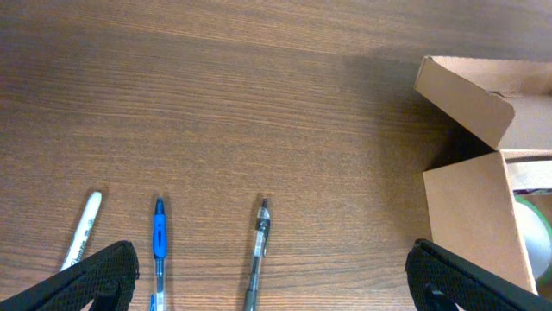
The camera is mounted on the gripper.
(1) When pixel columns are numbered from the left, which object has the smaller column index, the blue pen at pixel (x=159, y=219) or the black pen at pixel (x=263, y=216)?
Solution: the blue pen
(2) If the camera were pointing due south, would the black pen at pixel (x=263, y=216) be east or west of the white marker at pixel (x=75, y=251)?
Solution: west
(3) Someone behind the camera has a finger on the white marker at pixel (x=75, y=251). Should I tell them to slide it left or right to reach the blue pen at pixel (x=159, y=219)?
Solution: right
